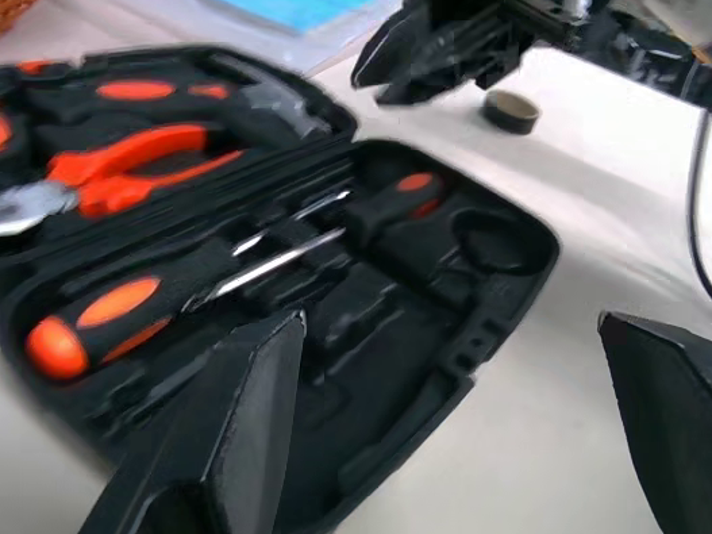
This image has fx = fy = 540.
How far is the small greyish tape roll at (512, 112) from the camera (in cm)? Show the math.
Actual size ≈ 4.6 cm
Opposite edges: (484, 101), (535, 122)
Size in pixels = √((535 - 484)² + (122 - 101)²) = 55 px
Distance from the camera = focal length × actual size / size in pixels = 540 × 4.6 / 55 = 45.2 cm
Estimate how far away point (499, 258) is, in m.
0.274
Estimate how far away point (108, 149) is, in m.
0.232
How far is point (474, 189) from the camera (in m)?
0.305
